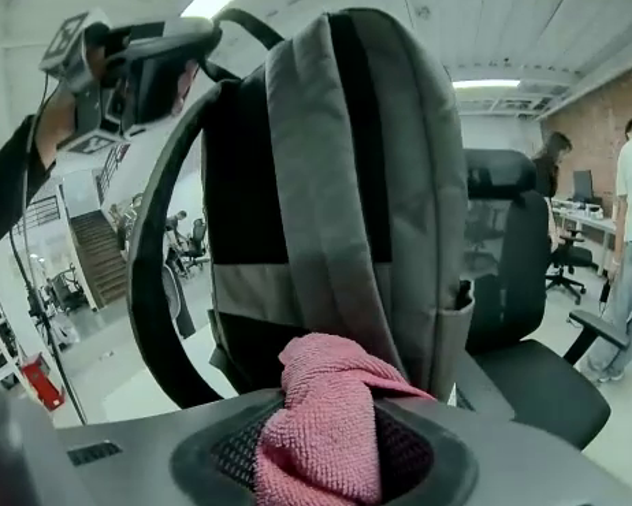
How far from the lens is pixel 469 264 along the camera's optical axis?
562 mm

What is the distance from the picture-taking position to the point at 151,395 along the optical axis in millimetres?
283

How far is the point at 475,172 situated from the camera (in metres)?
0.536

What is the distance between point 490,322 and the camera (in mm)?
550

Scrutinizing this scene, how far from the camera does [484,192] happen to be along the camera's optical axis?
55.9 centimetres

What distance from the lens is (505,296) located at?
0.542 meters

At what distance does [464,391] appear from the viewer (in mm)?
298

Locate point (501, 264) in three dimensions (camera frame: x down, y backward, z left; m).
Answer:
(0.017, -0.547, -0.614)

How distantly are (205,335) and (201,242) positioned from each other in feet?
14.708

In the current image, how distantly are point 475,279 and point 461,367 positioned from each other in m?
0.323

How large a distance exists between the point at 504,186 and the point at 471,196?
13.3 cm

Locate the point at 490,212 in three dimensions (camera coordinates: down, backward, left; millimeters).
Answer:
(-153, -561, -568)

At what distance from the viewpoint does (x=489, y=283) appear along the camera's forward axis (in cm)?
55.2

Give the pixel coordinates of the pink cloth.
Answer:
(322, 449)
